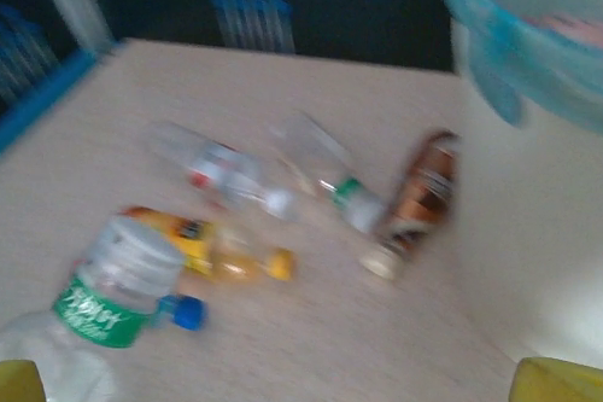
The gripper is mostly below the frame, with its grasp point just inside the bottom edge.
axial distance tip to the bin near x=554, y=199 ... 14.5 cm
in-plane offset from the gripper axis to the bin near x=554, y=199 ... Right 14.1 cm, down 2.8 cm
